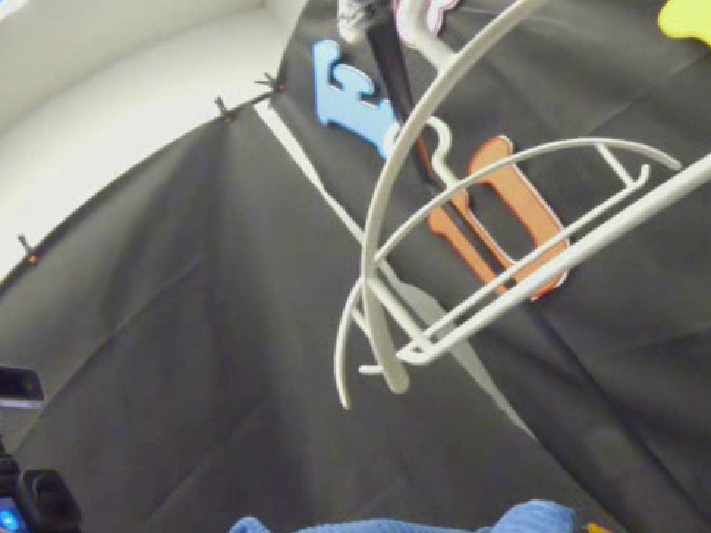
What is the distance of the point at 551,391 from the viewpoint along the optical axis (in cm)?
87.2

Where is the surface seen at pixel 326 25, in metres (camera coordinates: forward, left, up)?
(0.921, 0.131, 0.594)

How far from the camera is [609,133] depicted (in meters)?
0.552

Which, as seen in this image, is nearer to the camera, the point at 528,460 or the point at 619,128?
the point at 619,128

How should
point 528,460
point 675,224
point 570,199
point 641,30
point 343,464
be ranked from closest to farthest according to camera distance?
1. point 641,30
2. point 675,224
3. point 570,199
4. point 528,460
5. point 343,464

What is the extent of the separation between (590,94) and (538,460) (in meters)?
0.825

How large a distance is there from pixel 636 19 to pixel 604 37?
0.178 feet

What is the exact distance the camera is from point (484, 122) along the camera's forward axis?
2.377ft

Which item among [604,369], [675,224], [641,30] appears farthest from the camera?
[604,369]

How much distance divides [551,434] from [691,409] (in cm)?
37.4

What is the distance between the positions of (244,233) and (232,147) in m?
0.278

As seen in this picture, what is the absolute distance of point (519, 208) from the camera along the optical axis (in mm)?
748

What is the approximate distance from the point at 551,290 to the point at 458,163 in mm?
310

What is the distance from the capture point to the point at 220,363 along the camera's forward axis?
1144 millimetres

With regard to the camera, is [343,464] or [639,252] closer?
[639,252]

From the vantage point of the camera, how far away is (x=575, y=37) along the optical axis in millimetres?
524

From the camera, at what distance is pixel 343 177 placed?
111.6 centimetres

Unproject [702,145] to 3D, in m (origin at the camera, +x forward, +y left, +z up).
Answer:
(0.449, -0.398, 0.194)

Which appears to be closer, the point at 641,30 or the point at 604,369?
the point at 641,30

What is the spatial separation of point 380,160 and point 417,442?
67.1 centimetres

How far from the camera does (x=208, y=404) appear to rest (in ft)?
3.651

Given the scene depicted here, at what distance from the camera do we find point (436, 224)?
935mm

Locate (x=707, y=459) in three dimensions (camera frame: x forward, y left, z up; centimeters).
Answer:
(61.7, -62.8, -40.3)
